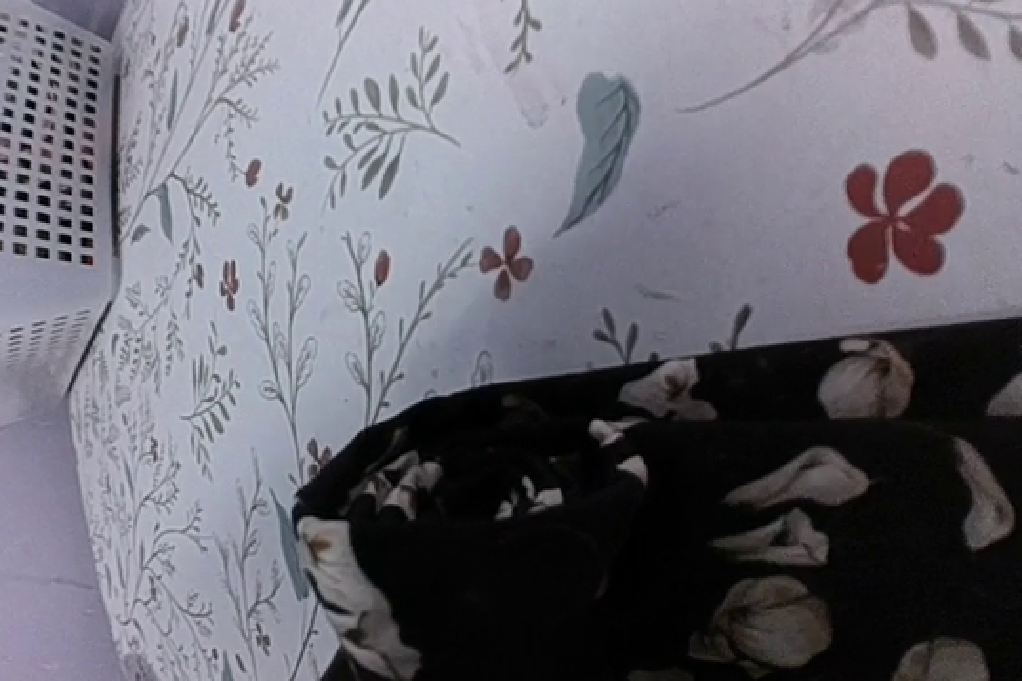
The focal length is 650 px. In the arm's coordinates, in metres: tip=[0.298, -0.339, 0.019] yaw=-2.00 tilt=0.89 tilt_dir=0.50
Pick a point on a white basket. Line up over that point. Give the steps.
White basket: pixel (27, 262)
Spot straight below the gripper: (555, 603)
Gap right in the picture ≈ -0.296 m
Gap up in the picture ≈ 0.084 m
Picture right, in the arm's axes = (cos(yaw), sin(yaw)) = (cos(-2.00), sin(-2.00)) = (-0.416, -0.909)
Picture up, in the arm's axes = (-sin(yaw), cos(yaw)) = (0.909, -0.416)
Move = gap right × picture right + gap up × picture up = -0.296 × (-0.416, -0.909) + 0.084 × (0.909, -0.416) = (0.199, 0.234) m
Target = tip + move = (0.298, -0.339) + (0.199, 0.234) = (0.497, -0.105) m
Length of the move = √(0.199² + 0.234²) = 0.307 m
Lined up before the move (within 0.02 m)? 0.307 ≥ 0.02, so no
